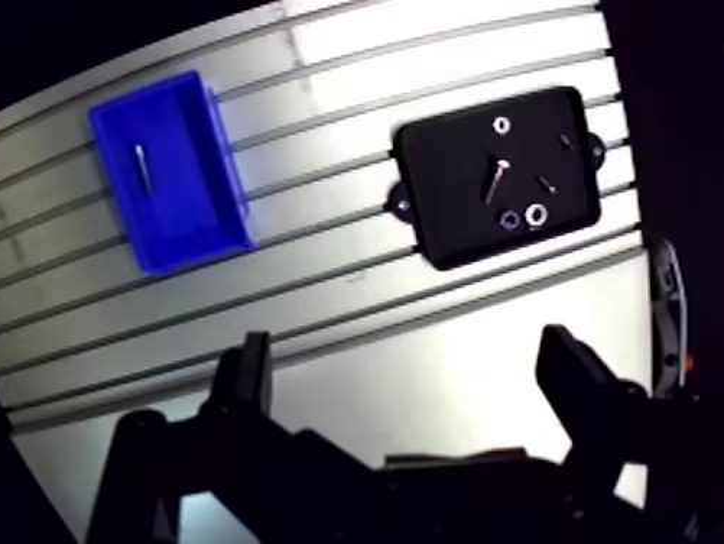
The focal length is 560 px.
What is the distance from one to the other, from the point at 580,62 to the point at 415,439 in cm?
45.6

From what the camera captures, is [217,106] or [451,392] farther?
[451,392]

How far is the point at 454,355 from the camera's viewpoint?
597 mm

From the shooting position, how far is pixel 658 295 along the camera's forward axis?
0.614 meters

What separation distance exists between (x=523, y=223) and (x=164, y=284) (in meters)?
0.378

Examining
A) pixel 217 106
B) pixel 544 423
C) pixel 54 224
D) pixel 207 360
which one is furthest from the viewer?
pixel 544 423

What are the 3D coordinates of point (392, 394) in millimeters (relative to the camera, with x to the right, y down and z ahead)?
(34, 134, 602)

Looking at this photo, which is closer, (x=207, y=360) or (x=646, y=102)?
(x=207, y=360)

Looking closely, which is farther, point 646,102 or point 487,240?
point 646,102

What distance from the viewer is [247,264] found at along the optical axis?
1.797 feet

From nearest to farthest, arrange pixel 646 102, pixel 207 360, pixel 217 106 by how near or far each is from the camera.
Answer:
pixel 217 106 → pixel 207 360 → pixel 646 102

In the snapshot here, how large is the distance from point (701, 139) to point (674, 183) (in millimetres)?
191

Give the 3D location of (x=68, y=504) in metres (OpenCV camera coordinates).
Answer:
(-0.375, 0.304, 0.601)

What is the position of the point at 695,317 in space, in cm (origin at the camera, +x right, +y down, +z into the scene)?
(123.3, 16.1, 176.7)

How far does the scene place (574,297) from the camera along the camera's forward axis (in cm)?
59.6

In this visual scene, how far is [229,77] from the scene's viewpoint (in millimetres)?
489

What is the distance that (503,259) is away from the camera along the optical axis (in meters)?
0.579

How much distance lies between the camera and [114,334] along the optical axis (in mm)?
557

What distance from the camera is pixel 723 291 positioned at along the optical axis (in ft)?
5.752

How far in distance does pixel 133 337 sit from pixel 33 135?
0.790 ft

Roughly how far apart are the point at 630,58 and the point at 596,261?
47.62 inches

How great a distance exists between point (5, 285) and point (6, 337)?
0.209 ft

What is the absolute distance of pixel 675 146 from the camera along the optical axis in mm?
1560
